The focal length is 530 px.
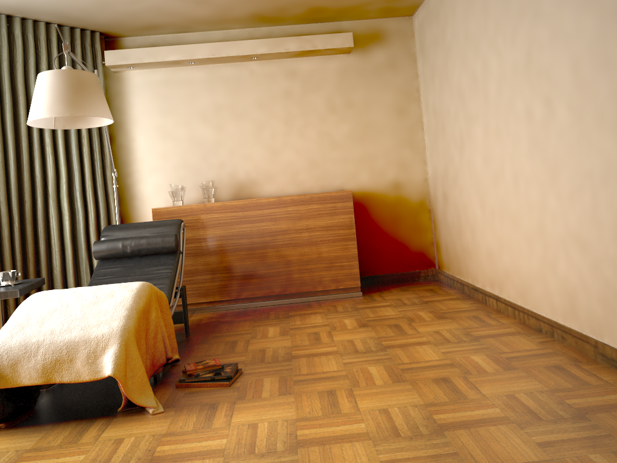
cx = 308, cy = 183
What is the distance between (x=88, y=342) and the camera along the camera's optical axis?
90.9 inches

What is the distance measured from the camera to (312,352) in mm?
3001

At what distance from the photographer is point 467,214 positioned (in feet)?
13.2

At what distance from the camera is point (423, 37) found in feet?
15.6

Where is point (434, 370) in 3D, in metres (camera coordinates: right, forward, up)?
(0.60, 2.53, -0.89)

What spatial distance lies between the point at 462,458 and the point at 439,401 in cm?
47

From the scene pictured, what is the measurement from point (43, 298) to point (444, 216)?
10.5 ft

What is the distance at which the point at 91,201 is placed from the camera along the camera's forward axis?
4.45 metres

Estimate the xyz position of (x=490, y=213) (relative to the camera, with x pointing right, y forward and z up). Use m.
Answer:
(1.22, 3.59, -0.20)

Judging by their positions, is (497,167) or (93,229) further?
(93,229)

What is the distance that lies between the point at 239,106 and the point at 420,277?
2.30 m

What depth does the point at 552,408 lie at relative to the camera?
200cm

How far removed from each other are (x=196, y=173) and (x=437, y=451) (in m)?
3.56

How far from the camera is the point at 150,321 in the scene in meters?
2.68

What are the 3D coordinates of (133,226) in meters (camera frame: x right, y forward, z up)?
(-1.27, 3.86, -0.31)

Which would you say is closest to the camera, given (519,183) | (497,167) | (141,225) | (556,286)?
(556,286)

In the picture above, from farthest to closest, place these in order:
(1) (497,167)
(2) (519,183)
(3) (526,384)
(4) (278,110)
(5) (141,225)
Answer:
(4) (278,110) > (5) (141,225) > (1) (497,167) > (2) (519,183) > (3) (526,384)

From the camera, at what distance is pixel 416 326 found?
3.35m

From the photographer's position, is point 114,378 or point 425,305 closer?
point 114,378

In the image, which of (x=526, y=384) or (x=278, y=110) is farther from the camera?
(x=278, y=110)

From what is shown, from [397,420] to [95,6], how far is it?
11.9 feet

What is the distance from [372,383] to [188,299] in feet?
7.69

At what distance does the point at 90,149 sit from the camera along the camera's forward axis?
455cm
